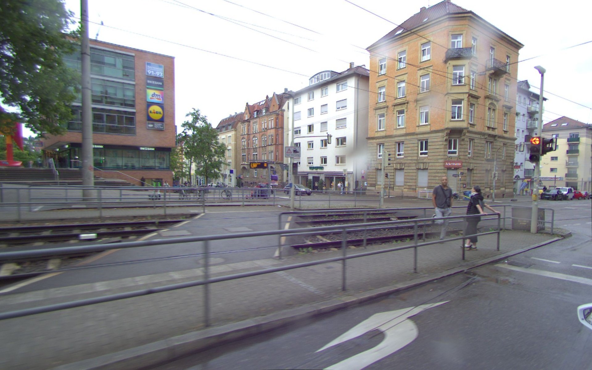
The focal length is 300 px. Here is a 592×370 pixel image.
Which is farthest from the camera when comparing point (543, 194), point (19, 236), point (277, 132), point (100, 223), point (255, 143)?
point (255, 143)

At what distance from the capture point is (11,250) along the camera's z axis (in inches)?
246

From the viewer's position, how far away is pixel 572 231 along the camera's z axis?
10.7m

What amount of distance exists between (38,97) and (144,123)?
21620 mm

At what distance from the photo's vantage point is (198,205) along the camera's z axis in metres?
13.7

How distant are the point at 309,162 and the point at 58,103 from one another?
39158 mm

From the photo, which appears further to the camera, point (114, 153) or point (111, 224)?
point (114, 153)

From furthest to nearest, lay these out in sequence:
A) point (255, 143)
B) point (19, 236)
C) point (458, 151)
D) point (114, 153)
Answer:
point (255, 143) → point (114, 153) → point (458, 151) → point (19, 236)

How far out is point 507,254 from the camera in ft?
23.0

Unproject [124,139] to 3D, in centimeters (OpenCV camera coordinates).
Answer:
(-2101, -556, 3670)

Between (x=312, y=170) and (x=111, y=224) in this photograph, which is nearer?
(x=111, y=224)

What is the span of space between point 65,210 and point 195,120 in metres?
39.8

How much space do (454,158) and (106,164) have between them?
4117cm

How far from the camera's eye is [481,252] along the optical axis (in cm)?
700

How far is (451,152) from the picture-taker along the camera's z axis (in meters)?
34.2

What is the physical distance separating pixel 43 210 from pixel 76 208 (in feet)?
3.17

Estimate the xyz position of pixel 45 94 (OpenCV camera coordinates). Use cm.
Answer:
(-1361, -478, 1633)

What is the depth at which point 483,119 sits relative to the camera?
3639 cm

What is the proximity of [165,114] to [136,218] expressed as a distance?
33090 mm

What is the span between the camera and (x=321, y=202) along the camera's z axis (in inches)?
681

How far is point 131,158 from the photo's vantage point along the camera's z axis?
1550 inches

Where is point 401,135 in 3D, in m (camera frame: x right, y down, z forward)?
(13.08, -6.32, 38.33)
